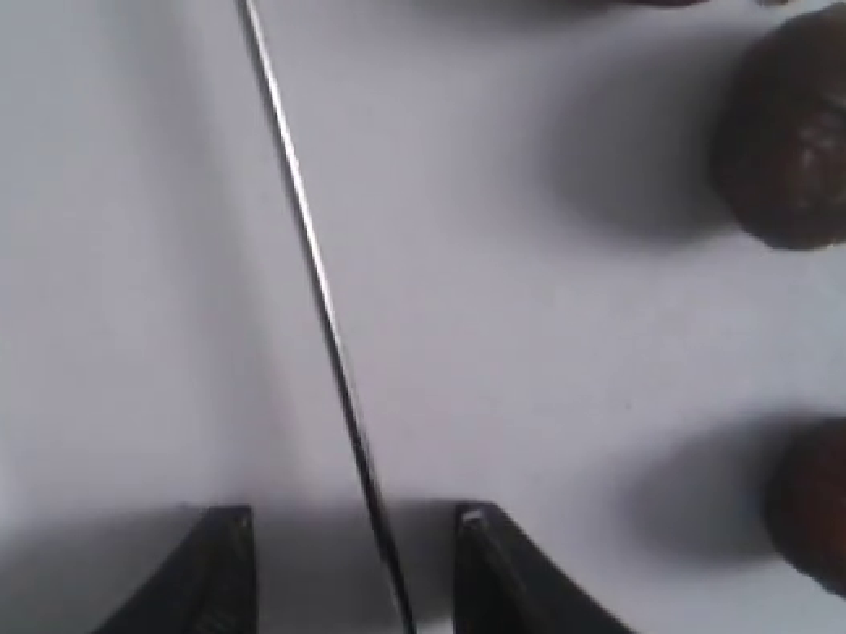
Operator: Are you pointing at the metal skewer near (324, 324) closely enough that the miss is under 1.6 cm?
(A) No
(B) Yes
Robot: (A) No
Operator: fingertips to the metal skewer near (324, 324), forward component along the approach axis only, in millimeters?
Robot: 7 mm
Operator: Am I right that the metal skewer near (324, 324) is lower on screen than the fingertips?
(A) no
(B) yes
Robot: (A) no
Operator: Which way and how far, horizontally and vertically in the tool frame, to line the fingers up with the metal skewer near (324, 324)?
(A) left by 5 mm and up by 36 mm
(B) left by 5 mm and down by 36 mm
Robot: (A) left by 5 mm and up by 36 mm
